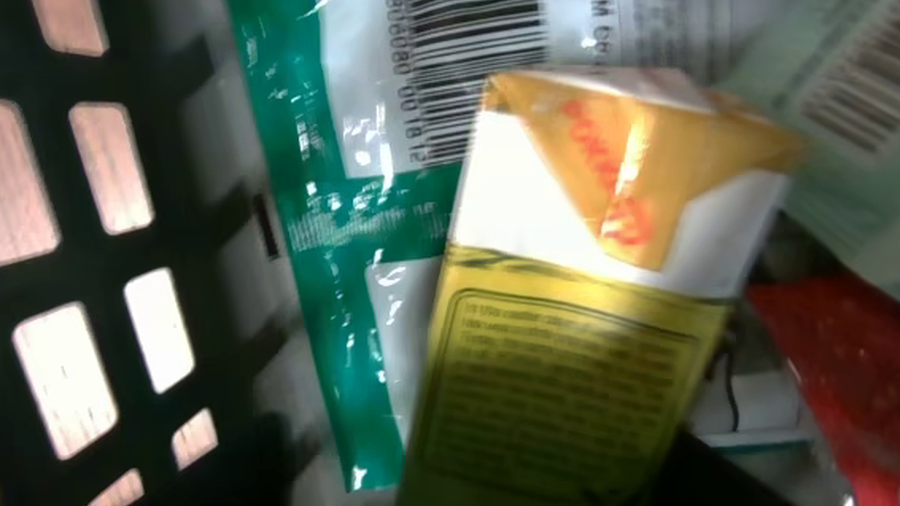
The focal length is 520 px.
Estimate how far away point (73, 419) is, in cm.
9.1
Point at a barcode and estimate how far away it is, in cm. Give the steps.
Pixel: (473, 32)
Edges: (408, 75), (545, 57)
Size in the image = √((545 − 408)² + (75 − 57)²) = 138 px
Real size ≈ 2.8 cm
Distance = focal length × real size ÷ size in the image = 520 × 2.8 ÷ 138 = 10.6 cm
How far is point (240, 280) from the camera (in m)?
0.13
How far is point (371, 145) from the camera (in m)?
0.11
